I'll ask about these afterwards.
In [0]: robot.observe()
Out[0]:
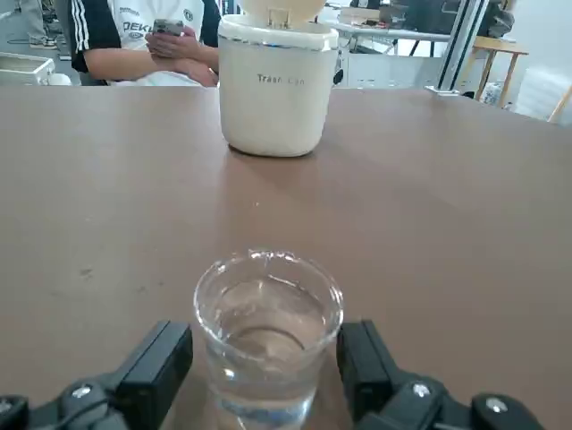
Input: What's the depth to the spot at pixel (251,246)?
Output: 27.2 cm
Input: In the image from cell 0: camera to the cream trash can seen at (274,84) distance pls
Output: 35.2 cm
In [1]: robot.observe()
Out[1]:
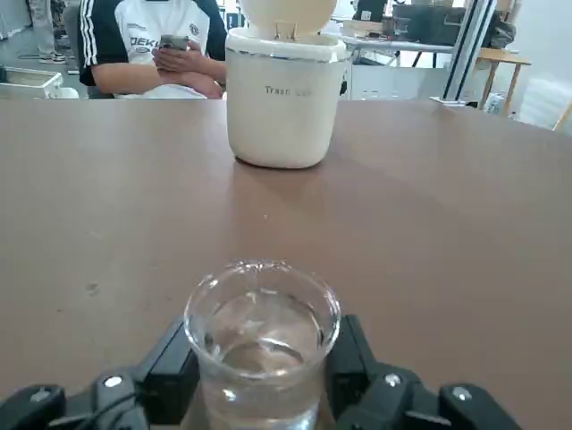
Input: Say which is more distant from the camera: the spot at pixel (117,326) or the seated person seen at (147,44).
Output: the seated person seen at (147,44)
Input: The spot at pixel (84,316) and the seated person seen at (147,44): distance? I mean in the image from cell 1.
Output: 110.8 cm
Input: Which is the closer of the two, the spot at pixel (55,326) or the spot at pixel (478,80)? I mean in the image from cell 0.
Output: the spot at pixel (55,326)
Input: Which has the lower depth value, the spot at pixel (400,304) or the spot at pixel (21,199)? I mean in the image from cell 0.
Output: the spot at pixel (400,304)
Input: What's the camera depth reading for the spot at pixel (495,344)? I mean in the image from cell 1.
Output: 21.6 cm
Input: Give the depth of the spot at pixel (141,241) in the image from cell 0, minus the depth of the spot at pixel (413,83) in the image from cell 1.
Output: -226.2 cm
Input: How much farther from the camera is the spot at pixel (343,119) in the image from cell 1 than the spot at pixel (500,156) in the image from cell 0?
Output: 12.5 cm
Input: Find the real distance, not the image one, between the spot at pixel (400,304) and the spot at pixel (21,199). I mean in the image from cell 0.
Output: 31.9 cm
